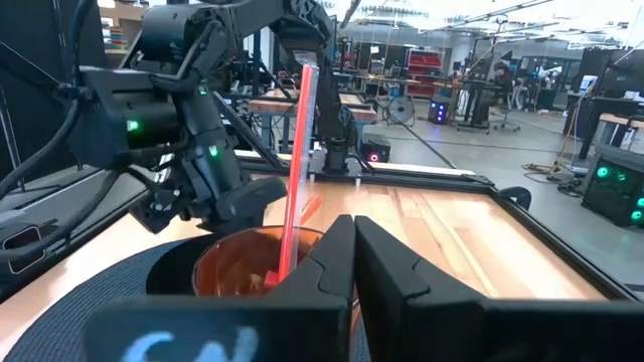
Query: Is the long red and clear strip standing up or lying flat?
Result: The strip is standing nearly upright.
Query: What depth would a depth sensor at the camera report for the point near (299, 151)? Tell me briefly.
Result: The depth is 22.3 centimeters.
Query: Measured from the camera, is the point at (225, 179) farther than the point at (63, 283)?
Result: no
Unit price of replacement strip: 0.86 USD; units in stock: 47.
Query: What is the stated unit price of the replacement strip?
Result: 0.86 USD
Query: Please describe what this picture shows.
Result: The picture shows a black robotic arm over a wooden tabletop with a reddish-brown bowl holding a long red and clear strip, with dark gripper parts in the foreground and a large workshop in the background.
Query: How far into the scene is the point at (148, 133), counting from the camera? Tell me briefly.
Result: That's 26.5 centimeters.
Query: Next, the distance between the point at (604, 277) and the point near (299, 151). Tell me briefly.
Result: About 52.9 centimeters apart.
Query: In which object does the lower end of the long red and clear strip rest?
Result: In the reddish-brown bowl
